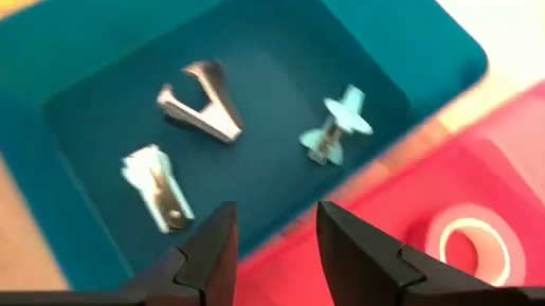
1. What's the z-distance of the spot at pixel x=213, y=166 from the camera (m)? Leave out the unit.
0.240
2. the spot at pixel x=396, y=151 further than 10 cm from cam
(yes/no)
yes
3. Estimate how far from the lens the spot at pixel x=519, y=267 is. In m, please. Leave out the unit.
0.216
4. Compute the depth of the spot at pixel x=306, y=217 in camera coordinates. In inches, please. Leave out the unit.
9.3
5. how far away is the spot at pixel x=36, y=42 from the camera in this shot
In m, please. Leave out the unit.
0.208
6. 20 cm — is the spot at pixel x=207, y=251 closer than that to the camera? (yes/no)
yes
